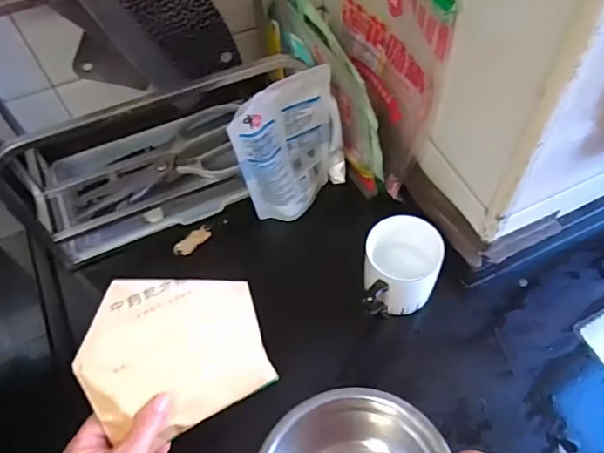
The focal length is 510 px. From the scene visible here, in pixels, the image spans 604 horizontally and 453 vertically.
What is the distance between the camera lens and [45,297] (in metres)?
0.60

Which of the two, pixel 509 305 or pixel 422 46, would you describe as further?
pixel 509 305

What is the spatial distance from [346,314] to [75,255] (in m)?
0.32

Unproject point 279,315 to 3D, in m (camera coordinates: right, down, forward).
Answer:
(-0.025, 0.103, 0.594)

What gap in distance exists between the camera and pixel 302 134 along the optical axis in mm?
570

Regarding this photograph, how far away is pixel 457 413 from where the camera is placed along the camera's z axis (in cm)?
50.0

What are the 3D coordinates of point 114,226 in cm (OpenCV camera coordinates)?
(-22.2, 0.1, 63.5)

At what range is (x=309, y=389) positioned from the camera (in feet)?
1.83

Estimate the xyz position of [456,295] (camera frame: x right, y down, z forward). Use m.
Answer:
(0.177, 0.079, 0.572)

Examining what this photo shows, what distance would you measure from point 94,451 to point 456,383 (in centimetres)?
33.7

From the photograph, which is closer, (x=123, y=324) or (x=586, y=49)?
(x=586, y=49)

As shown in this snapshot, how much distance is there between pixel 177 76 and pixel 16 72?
0.613 ft

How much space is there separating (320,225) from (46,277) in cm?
32.1

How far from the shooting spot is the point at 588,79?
0.37 meters

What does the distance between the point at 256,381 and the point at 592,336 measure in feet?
1.20

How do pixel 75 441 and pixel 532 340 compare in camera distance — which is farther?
pixel 532 340

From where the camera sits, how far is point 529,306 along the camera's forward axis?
55.5 cm

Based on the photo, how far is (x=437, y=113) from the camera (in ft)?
1.72

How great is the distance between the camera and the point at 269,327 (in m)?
0.59

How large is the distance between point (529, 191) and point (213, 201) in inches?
14.57

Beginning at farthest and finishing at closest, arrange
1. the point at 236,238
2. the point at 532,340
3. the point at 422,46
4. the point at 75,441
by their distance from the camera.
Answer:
1. the point at 236,238
2. the point at 532,340
3. the point at 422,46
4. the point at 75,441

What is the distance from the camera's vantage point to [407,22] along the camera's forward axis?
1.643 ft

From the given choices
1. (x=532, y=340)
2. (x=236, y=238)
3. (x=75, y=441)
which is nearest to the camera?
(x=75, y=441)
